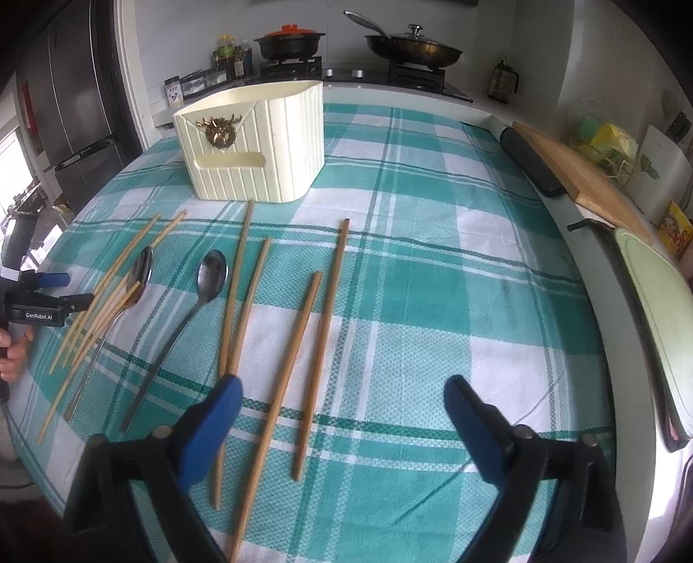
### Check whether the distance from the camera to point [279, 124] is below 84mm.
No

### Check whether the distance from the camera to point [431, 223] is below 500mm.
Yes

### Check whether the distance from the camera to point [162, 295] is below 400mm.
Yes

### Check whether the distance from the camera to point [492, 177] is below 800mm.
Yes

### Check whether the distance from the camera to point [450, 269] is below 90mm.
No

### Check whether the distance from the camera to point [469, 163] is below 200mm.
No

